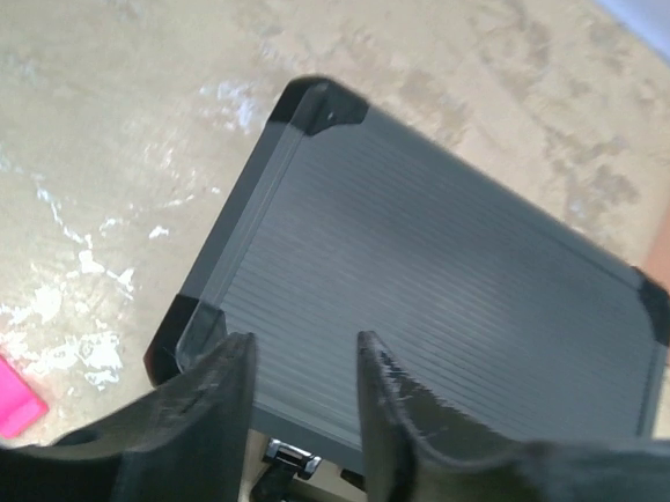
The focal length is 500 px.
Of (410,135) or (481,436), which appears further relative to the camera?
(410,135)

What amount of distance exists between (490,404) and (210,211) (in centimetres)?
22.9

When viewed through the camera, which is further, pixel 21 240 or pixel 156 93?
pixel 156 93

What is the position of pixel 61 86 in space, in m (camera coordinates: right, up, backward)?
(-0.189, 0.114, -0.342)

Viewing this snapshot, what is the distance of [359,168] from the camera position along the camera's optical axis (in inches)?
11.77

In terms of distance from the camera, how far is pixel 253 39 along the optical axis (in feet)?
1.307

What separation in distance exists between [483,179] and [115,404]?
280 mm

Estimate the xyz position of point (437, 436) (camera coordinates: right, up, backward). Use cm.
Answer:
(1.5, -2.7, -7.2)

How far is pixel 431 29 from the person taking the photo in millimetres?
462

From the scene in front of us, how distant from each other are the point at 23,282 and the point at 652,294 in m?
0.430

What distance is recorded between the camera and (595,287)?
1.124ft

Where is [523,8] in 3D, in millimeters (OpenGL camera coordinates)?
(192, 247, -509)

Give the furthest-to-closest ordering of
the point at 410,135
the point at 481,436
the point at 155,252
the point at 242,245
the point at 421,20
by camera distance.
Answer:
the point at 421,20, the point at 155,252, the point at 410,135, the point at 242,245, the point at 481,436

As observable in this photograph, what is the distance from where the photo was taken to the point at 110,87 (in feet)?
1.158

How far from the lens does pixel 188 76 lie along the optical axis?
0.374 metres

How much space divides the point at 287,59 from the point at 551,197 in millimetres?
274

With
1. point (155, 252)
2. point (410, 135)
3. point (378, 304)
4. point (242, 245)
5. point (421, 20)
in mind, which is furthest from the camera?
point (421, 20)

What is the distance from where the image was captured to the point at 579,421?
0.319 m

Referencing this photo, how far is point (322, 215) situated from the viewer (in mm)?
285

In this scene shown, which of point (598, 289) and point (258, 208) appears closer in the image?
point (258, 208)

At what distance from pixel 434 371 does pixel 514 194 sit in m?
0.134

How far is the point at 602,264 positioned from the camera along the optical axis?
0.348 m

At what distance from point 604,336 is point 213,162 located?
0.991 feet
